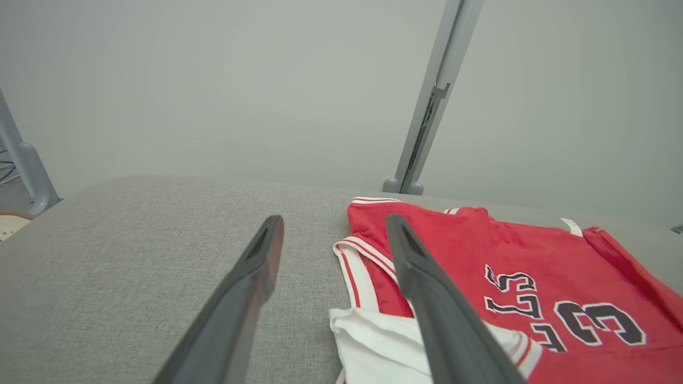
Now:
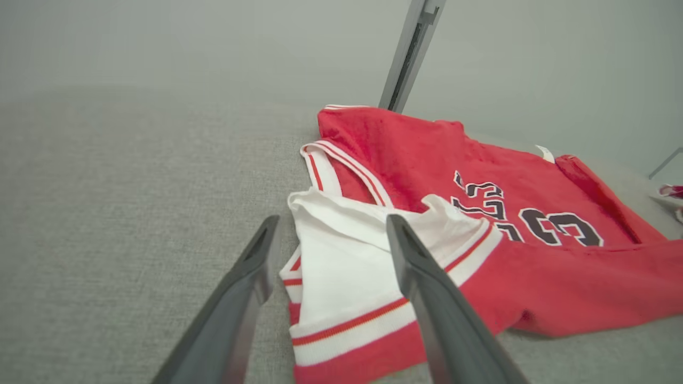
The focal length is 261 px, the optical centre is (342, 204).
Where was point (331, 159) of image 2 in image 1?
[363, 257]
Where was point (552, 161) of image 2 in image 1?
[580, 235]
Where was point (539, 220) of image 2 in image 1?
[575, 314]
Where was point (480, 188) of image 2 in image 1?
[512, 279]
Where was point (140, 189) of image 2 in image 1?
[191, 303]
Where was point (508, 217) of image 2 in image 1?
[544, 315]
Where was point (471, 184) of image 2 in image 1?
[502, 275]
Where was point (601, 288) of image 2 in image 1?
out of view
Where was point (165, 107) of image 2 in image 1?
[208, 203]
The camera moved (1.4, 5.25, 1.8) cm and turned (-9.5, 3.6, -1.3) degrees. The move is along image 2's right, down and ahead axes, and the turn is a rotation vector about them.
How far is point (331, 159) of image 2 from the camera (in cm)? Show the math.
Same point in image 1: (363, 257)
Lens distortion: small
Without the rotation = (363, 257) rotated by (9.5, -3.6, 1.3) degrees = (346, 213)
Disparity in y = 213 − 159 = 54 px
Pixels from centre = 213 − 204 = 9 px
Depth = (focal length × move down − pixels from centre × move ahead) / disparity = (261 × 5.25 − 9 × 1.8) / 54 = (1370.25 − 16.2) / 54 = 1354.05 / 54 = 25.1 cm
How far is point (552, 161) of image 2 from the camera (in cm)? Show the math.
Same point in image 1: (580, 235)
Lens distortion: too large to triangulate
Depth by eye ≈ 37.1 cm
